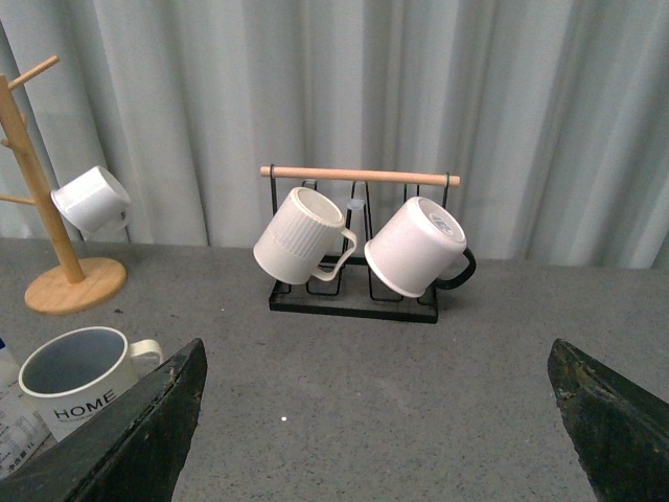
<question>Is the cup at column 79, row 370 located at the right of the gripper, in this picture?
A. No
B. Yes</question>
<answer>A.</answer>
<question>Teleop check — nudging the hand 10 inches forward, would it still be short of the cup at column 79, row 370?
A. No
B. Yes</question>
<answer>A.</answer>
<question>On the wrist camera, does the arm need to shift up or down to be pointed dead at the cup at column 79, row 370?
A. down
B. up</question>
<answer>A.</answer>
